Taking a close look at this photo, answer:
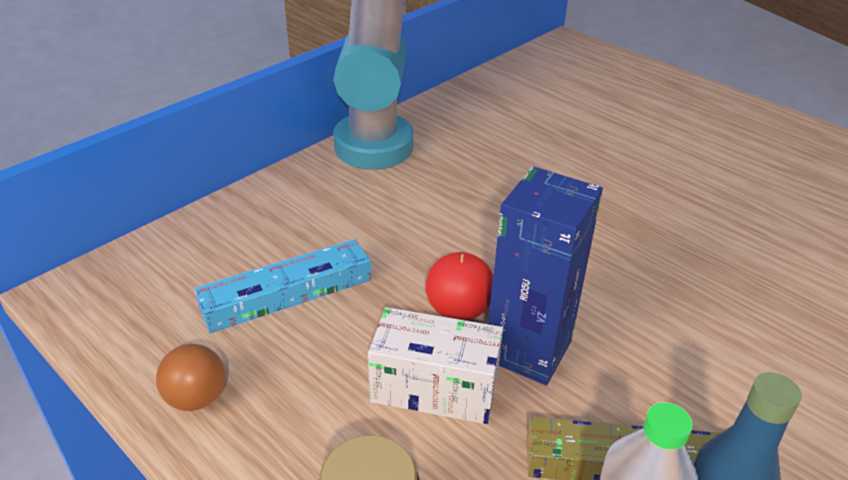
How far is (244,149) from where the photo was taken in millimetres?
1063

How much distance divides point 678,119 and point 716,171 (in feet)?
0.50

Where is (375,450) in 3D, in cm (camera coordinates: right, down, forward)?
(-4.0, 17.2, 61.2)

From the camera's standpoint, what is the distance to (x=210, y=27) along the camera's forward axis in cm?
331.7

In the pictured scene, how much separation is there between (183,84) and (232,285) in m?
2.26

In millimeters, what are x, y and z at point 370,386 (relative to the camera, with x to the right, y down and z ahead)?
(-54, 148, 756)

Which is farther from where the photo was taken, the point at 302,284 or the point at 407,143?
the point at 407,143

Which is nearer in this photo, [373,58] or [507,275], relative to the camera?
[507,275]

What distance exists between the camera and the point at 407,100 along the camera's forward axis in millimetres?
1271

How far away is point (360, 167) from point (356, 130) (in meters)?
0.05

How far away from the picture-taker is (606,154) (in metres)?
1.15

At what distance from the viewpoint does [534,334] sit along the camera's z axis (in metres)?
0.76

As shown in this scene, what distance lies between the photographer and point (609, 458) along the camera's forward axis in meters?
0.55

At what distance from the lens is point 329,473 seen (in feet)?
1.95

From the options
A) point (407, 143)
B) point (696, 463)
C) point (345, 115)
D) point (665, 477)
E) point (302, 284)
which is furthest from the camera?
point (345, 115)

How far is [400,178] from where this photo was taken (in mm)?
1089

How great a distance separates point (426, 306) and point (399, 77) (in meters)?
0.33

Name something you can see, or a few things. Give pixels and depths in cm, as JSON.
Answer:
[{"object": "ball", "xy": [190, 377], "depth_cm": 72.0}]
